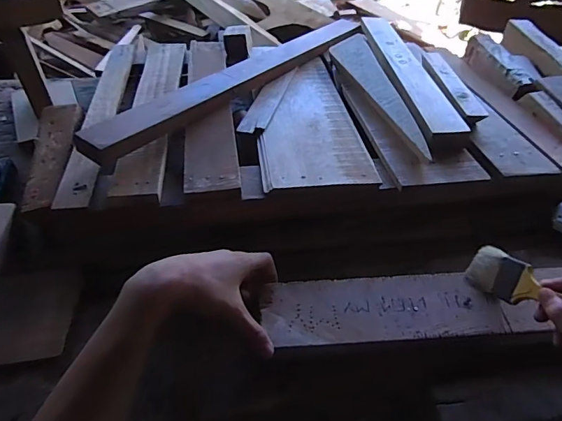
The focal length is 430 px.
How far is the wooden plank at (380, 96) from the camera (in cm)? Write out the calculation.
Edge pixels: (351, 36), (426, 161)
True span ≈ 24.1 cm
Apparent span = √((426 - 351)² + (161 - 36)²) = 146 px
Distance from the camera = focal length · true span / apparent span = 430 · 24.1 / 146 = 71.0 cm
